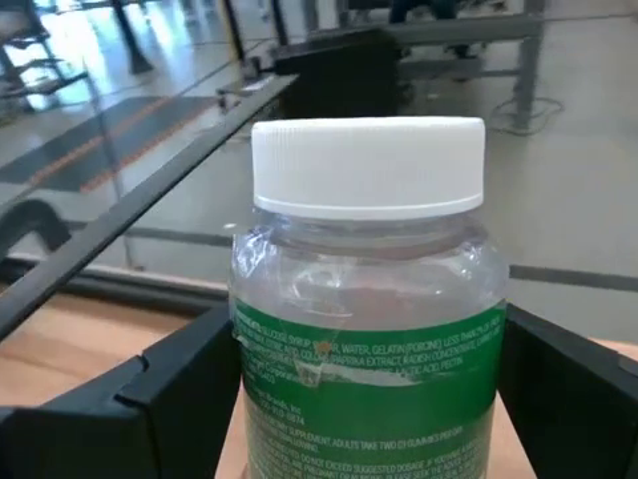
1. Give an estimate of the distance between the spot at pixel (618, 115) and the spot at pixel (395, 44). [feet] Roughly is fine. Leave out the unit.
4
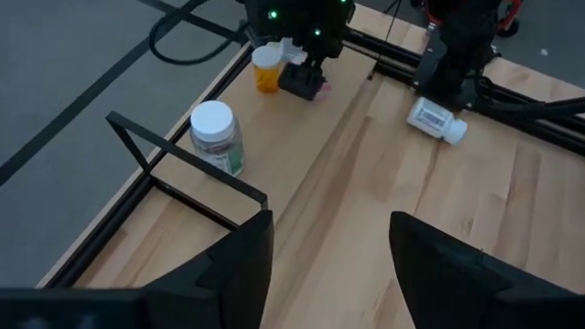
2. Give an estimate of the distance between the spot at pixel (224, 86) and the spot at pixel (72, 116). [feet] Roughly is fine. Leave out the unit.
4
